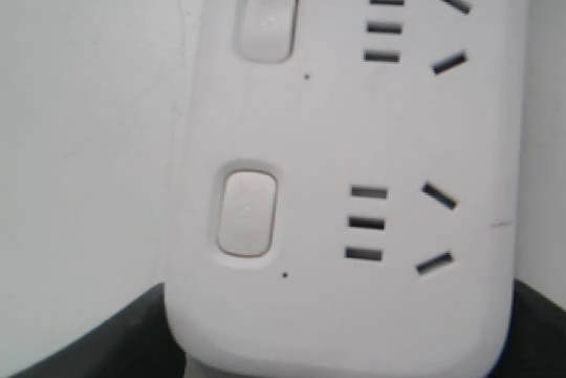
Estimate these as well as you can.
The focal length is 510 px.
(1) whats the distance to the power strip at pixel 346,320 from the gripper fingers
No need to be exact. Spell it out.
Solution: twenty-seven millimetres
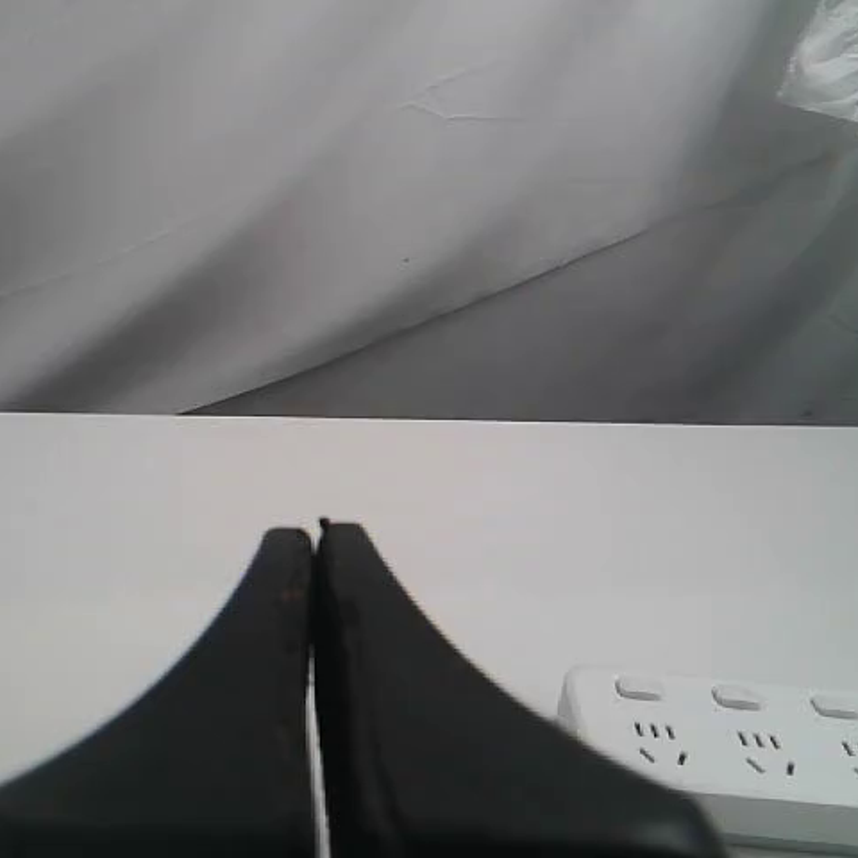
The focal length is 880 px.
(2) whats the distance to the power strip at pixel 740,737 from the gripper fingers
No need to be exact. Spell it out.
Solution: three hundred fifteen millimetres
